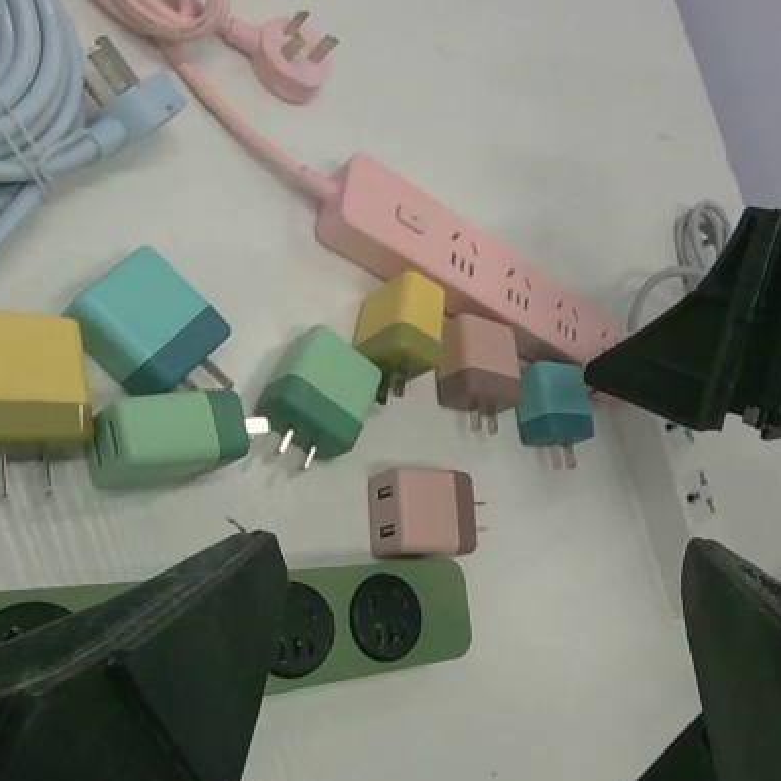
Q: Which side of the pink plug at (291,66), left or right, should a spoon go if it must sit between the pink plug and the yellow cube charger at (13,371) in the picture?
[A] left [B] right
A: [A] left
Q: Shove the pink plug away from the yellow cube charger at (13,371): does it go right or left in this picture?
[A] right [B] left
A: [A] right
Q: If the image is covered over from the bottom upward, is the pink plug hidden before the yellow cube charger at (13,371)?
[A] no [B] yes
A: [A] no
